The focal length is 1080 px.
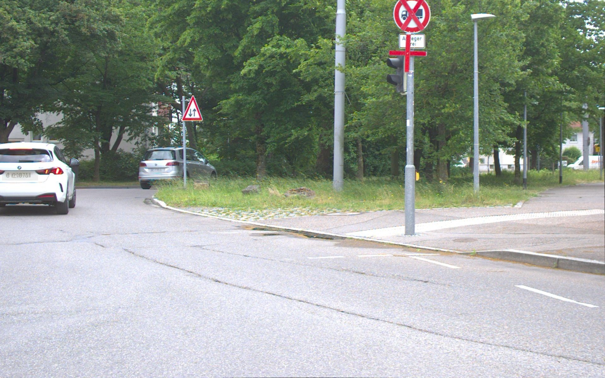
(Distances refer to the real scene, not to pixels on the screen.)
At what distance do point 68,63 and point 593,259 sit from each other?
112ft

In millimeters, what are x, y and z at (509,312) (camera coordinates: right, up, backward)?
(1898, -1153, -9816)

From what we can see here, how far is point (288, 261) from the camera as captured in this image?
1391 centimetres

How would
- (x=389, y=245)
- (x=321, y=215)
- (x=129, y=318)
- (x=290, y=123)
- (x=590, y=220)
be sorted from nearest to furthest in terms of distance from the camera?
(x=129, y=318), (x=389, y=245), (x=590, y=220), (x=321, y=215), (x=290, y=123)

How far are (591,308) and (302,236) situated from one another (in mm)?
7913

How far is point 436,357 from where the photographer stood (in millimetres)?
7607

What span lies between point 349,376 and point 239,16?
25012 millimetres

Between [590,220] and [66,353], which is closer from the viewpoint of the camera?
[66,353]

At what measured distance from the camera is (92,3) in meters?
41.7

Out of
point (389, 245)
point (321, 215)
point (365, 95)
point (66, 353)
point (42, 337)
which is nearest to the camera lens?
point (66, 353)

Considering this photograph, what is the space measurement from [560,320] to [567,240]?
6280mm

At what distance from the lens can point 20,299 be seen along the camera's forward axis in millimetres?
10364

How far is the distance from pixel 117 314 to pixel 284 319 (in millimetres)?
1484

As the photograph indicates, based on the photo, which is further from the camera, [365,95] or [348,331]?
[365,95]

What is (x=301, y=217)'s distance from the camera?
20.9 m

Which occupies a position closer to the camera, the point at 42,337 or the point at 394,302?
the point at 42,337

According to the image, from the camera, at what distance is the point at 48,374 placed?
7.05 metres

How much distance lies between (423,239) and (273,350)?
9.10 metres

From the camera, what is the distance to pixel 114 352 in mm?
7768

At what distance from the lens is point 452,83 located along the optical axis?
2460 cm

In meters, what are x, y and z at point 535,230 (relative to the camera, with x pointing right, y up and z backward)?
(3.68, -0.70, -16.87)

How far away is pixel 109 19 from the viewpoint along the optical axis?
4269 centimetres

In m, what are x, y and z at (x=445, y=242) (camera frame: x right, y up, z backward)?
(2.17, -0.86, -16.13)
